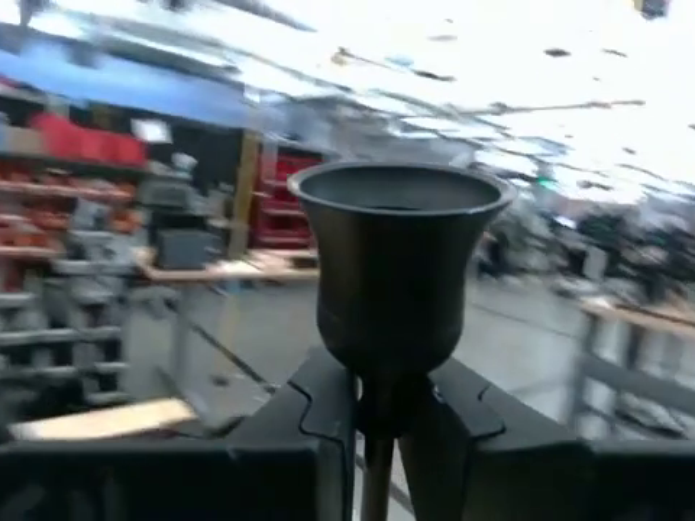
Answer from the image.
- From the camera's viewpoint, is the spot at pixel x=397, y=261 closer in than the surface at x=526, y=374?
= Yes
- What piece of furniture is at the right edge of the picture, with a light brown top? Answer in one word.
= Table
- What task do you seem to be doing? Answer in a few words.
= Carrying a dark cup-shaped object
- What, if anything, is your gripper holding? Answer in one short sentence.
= It is holding a dark, cup-shaped object with a flared rim and a narrow stem.
- Calculate the distance from the surface at x=590, y=145 to the surface at x=217, y=87. Answer in m.
= 3.77
